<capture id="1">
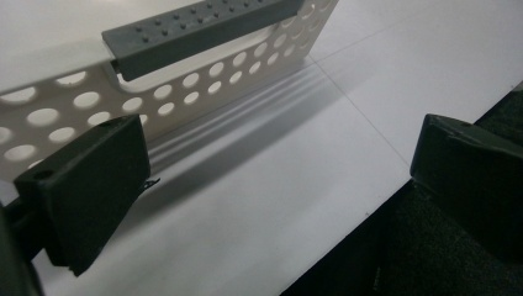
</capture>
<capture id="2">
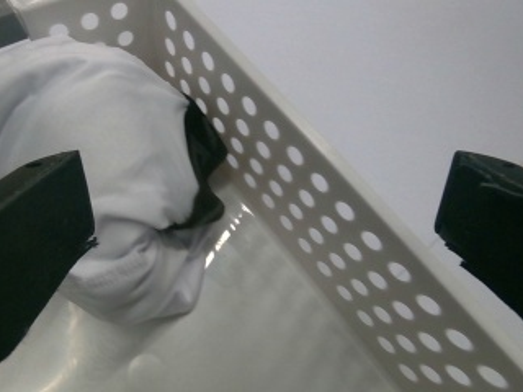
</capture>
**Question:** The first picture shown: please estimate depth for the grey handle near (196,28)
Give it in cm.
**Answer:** 8.6 centimeters

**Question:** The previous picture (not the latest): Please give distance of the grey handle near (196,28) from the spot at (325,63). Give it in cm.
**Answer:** 14.4 centimeters

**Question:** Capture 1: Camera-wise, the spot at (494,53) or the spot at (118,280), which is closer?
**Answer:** The spot at (118,280)

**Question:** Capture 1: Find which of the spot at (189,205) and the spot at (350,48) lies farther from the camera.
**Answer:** The spot at (350,48)

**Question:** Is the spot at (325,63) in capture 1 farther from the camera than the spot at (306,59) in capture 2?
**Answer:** No

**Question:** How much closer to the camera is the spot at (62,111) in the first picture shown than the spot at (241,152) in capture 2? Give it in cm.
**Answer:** 8.6 centimeters

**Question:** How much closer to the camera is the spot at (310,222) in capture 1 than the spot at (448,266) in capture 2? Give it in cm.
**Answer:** 7.1 centimeters

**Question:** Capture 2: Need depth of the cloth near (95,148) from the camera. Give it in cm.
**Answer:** 12.5 centimeters

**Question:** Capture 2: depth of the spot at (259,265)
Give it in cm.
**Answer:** 19.7 centimeters

